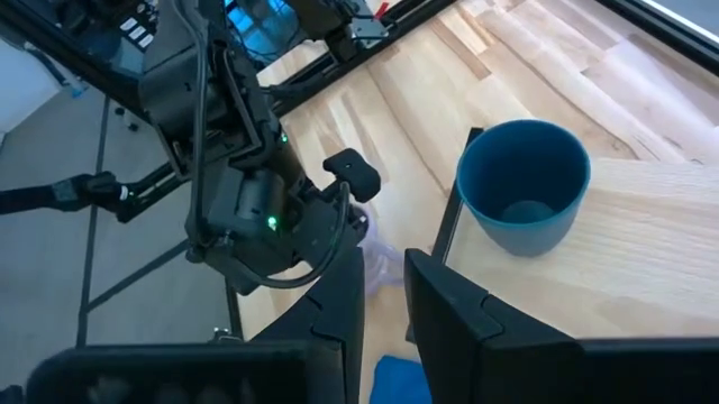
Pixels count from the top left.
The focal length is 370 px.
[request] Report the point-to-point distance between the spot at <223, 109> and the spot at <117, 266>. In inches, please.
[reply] around 92.0 inches
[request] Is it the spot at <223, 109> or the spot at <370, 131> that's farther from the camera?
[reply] the spot at <370, 131>
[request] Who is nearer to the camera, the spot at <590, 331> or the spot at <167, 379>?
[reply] the spot at <167, 379>
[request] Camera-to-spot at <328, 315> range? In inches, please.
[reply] around 2.6 inches
